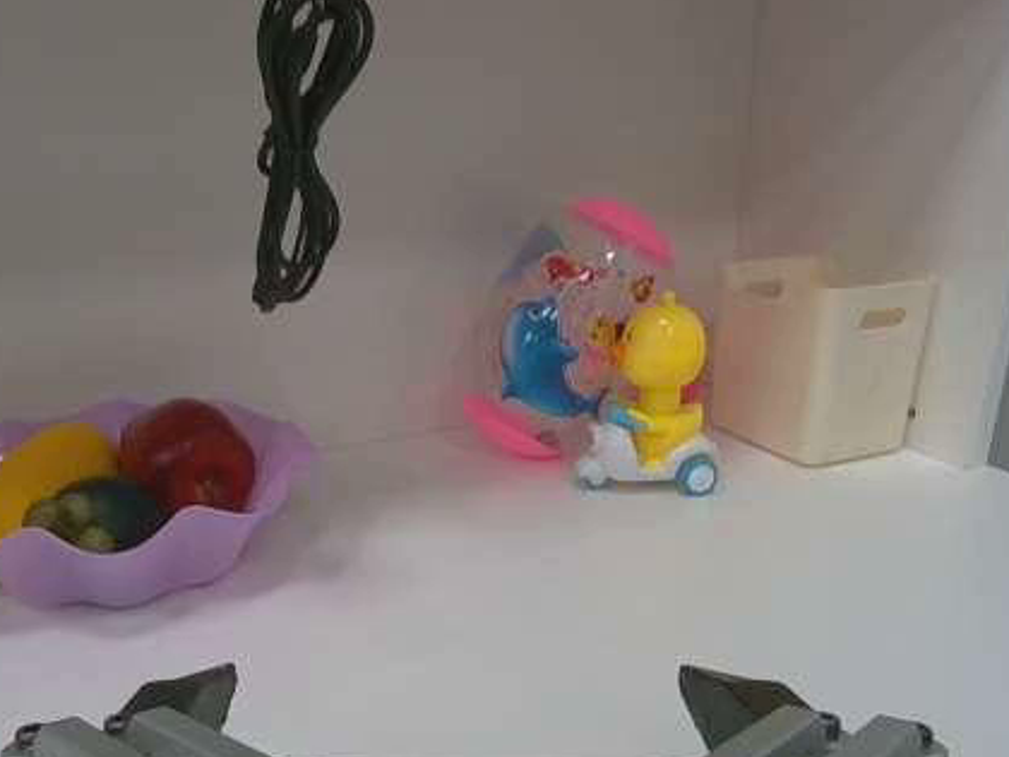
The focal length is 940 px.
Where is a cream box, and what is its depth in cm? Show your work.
Position in the image: (825, 354)
Edge pixels: (797, 462), (829, 287)
Apparent size = √((829 − 797)² + (462 − 287)²) = 178 px
Actual size ≈ 12.0 cm
Depth = focal length × actual size ÷ apparent size = 940 × 12.0 ÷ 178 = 63.4 cm
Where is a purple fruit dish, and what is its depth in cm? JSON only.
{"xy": [102, 496], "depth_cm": 46.3}
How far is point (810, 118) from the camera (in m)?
0.69
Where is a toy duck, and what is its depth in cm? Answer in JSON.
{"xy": [647, 395], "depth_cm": 58.4}
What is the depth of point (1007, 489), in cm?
60.3
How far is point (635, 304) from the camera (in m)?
0.59
